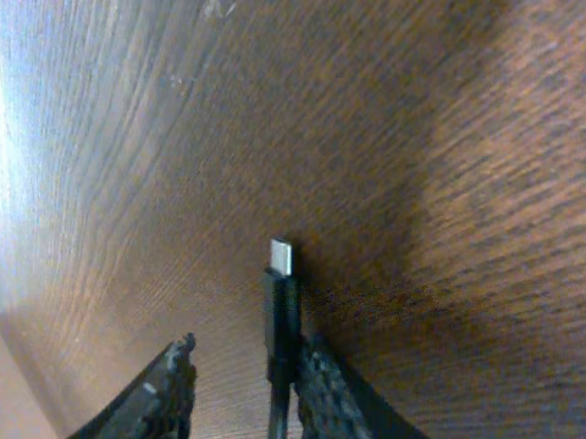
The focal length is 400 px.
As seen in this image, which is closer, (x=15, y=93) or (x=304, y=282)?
(x=304, y=282)

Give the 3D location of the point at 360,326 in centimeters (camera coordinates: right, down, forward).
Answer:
(1.4, 2.3, 8.7)

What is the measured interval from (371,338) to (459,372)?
1.8 cm

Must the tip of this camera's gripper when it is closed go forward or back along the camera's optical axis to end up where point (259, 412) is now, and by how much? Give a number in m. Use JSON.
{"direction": "forward", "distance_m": 0.036}

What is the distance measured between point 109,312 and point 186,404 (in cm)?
12.9

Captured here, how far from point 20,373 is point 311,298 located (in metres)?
0.895

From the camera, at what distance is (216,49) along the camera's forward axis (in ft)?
0.274

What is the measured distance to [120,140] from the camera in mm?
125

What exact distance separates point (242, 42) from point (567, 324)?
0.239ft

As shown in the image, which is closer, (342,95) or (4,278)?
(342,95)

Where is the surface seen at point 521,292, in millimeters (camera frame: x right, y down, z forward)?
(34, 11, 63)

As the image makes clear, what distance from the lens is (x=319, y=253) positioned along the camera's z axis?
0.087 metres

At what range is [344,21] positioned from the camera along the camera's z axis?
0.064m

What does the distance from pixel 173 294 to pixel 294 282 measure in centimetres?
6.8

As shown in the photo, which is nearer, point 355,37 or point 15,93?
point 355,37

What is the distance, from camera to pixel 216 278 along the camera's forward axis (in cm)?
11.7

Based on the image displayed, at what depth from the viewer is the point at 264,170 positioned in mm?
88

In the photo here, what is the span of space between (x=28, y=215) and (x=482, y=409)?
264mm

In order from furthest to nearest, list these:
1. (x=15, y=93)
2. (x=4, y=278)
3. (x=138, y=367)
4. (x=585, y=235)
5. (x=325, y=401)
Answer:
(x=4, y=278) → (x=138, y=367) → (x=15, y=93) → (x=325, y=401) → (x=585, y=235)

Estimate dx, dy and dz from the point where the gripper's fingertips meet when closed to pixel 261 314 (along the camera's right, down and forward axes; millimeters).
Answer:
(1, -9, 14)

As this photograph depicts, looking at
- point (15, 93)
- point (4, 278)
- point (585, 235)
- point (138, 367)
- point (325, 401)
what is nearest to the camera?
point (585, 235)

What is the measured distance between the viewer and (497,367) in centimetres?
7.0

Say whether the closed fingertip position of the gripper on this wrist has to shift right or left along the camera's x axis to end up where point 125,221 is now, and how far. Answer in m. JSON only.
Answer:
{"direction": "left", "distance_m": 0.054}

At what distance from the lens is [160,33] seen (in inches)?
3.66

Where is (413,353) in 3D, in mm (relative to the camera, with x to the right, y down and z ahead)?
(23, 26, 80)

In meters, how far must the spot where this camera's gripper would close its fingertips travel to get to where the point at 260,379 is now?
0.032

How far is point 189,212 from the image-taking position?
11.4 centimetres
